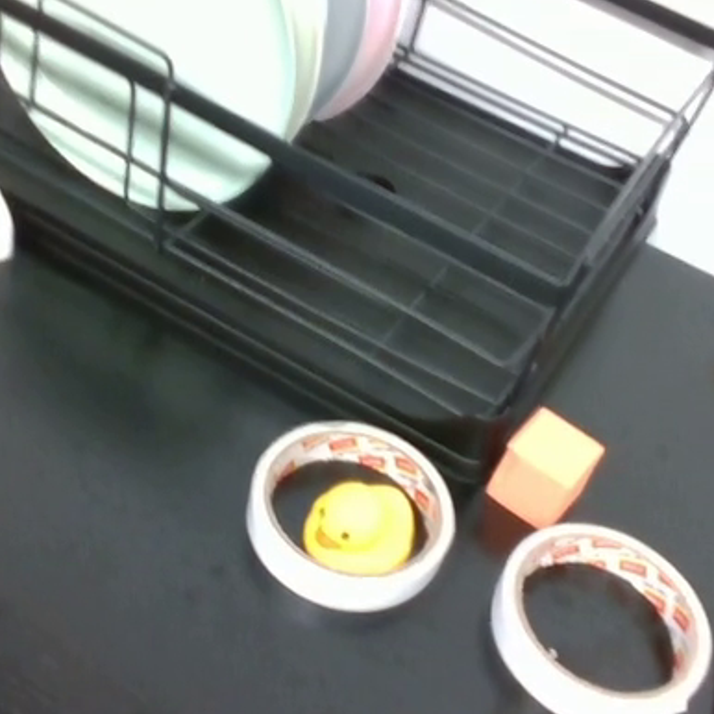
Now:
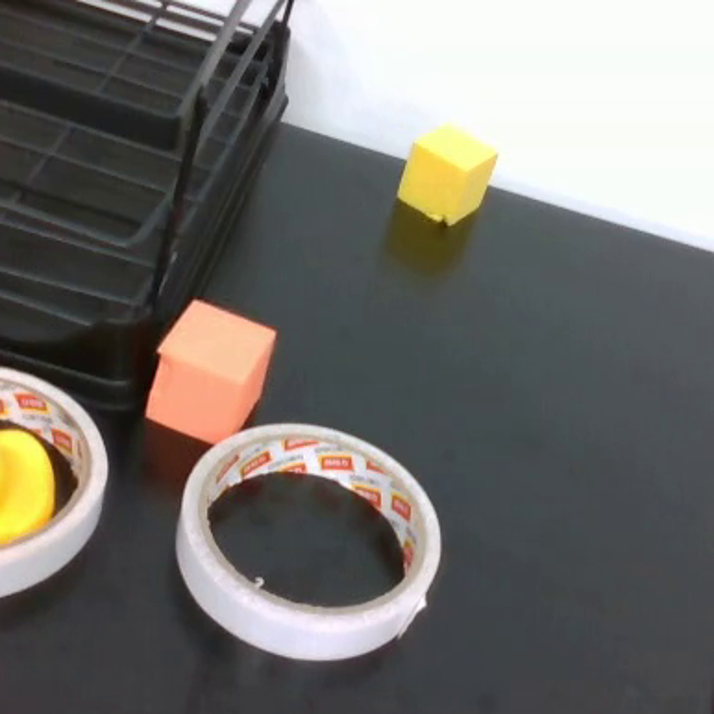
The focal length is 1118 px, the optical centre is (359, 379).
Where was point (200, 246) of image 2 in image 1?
[556, 357]
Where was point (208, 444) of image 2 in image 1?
[532, 528]
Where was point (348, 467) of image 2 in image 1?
[642, 573]
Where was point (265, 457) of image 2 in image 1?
[575, 549]
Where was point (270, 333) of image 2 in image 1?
[600, 449]
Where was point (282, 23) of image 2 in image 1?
[667, 161]
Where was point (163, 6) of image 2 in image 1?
[564, 130]
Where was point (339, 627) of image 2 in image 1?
[609, 706]
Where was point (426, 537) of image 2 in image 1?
[697, 651]
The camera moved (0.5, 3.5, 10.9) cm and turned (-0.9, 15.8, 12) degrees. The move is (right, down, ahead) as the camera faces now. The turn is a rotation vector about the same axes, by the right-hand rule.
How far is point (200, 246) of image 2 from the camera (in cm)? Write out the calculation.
In image 1: (556, 357)
Lens distortion: small
Without the rotation = (556, 357) rotated by (0.9, -15.8, -12) degrees = (237, 332)
Parallax in y = 332 - 246 = 86 px
Pixels from centre = 332 - 379 = -47 px
Depth = (focal length * move down - pixels from centre * move ahead) / parallax = (1118 * 3.5 - (-47) * 10.9) / 86 = (3913 - (-512.3)) / 86 = 4425.3 / 86 = 51.5 cm
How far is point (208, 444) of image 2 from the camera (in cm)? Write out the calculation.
In image 1: (532, 528)
Lens distortion: small
Without the rotation = (532, 528) rotated by (0.9, -15.8, -12) degrees = (249, 502)
Parallax in y = 502 - 444 = 58 px
Pixels from centre = 502 - 379 = 123 px
Depth = (focal length * move down - pixels from centre * move ahead) / parallax = (1118 * 3.5 - 123 * 10.9) / 58 = (3913 - 1340.7) / 58 = 2572.3 / 58 = 44.4 cm
